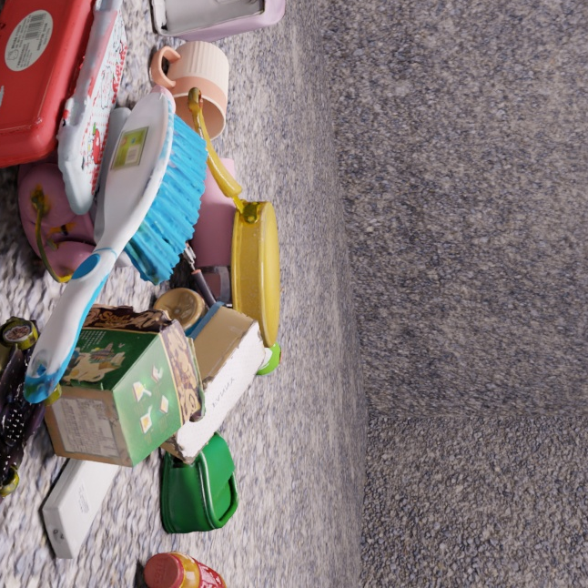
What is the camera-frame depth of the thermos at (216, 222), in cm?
112.9
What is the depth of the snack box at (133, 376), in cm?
71.6
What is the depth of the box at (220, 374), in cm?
93.6
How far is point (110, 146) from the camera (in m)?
0.69
